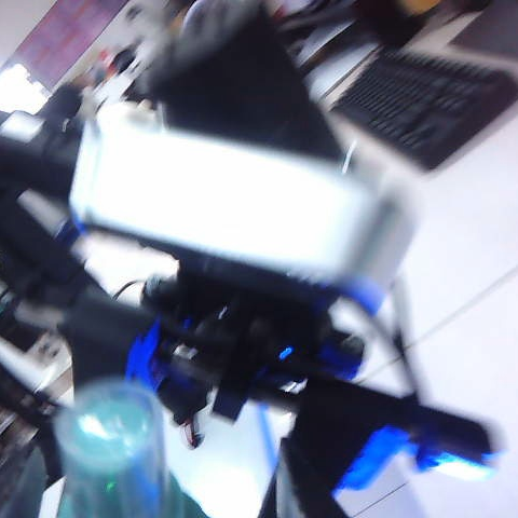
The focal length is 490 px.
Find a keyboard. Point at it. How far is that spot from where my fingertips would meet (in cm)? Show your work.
Where the fingertips would meet: pixel (165, 448), depth ~ 9.6 cm
Keyboard: pixel (424, 103), depth ~ 63.8 cm
Ahead = object depth - fingertip depth = 63.8 - 9.6 = 54.2 cm
Right of the fingertips ~ 28.5 cm
Down from the fingertips ~ -23.7 cm
Distance = sqrt(ahead**2 + right**2 + down**2) = sqrt(54.2**2 + 28.5**2 + (-23.7)**2) = 65.7 cm
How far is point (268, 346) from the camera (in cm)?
16.1
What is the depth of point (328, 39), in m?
1.103
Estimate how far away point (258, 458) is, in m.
0.468
